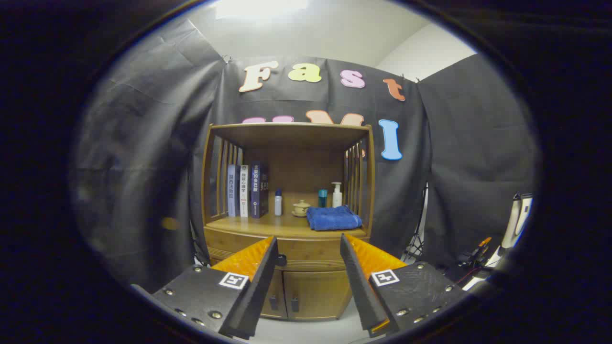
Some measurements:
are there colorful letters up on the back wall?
Yes, there are.

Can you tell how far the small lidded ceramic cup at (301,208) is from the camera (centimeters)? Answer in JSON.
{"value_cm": 66.5}

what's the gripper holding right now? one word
Nothing

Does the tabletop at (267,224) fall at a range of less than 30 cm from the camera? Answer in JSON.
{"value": false}

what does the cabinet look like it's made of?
It seems to be made of wood.

